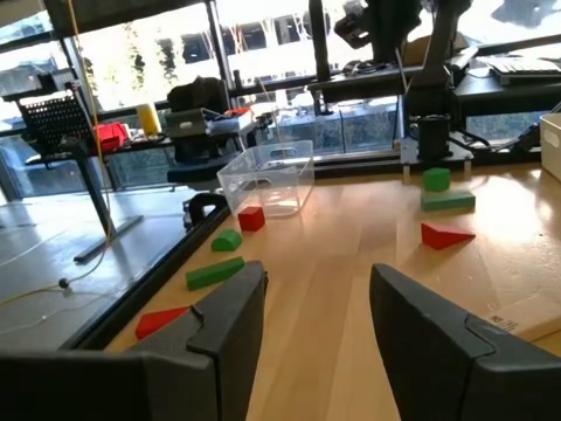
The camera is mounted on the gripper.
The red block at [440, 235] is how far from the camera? 463 mm
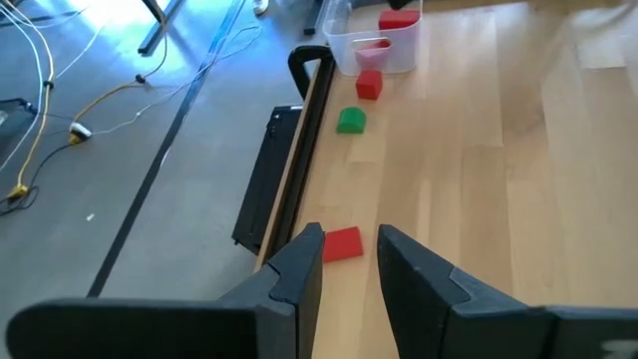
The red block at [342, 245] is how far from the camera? 365 mm
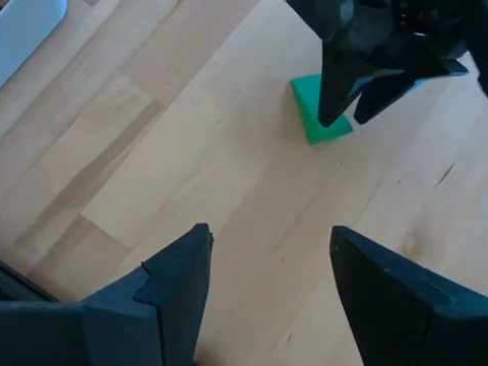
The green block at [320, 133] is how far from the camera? 275 mm
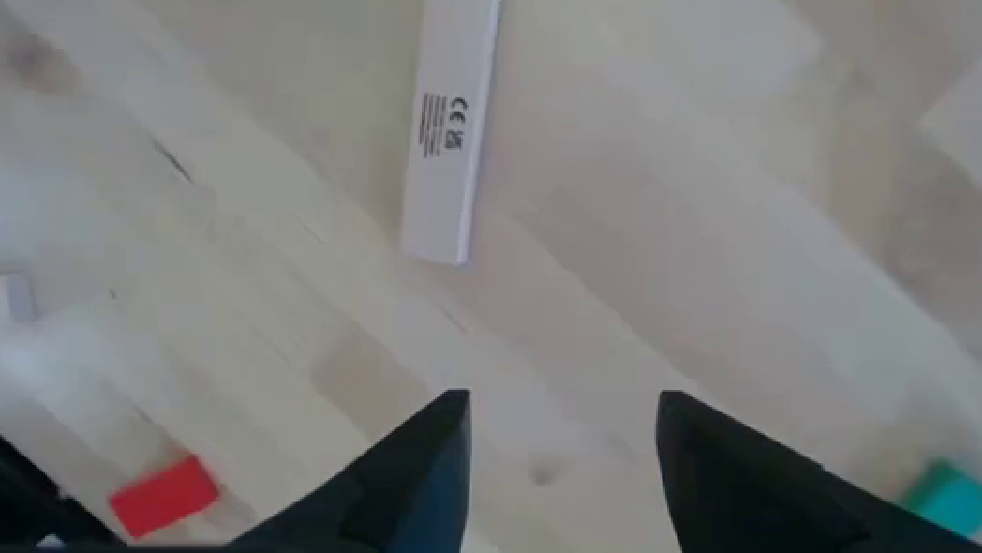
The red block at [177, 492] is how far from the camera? 358 mm
